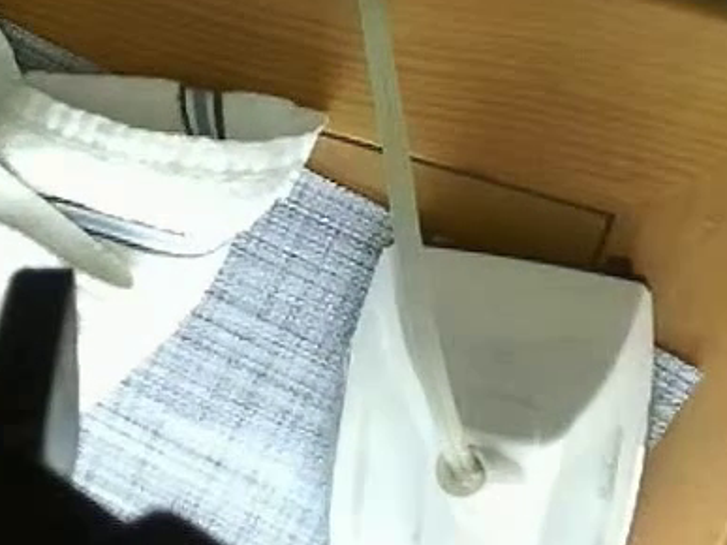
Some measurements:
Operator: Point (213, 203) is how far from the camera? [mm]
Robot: Approx. 472 millimetres.
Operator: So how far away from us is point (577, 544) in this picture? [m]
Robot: Approx. 0.474 metres.
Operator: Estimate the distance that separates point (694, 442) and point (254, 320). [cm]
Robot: Approx. 17.2 centimetres.
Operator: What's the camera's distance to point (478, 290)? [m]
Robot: Approx. 0.467 metres.
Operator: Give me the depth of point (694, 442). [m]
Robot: Approx. 0.548 metres.
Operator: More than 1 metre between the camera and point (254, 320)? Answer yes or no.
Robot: No.
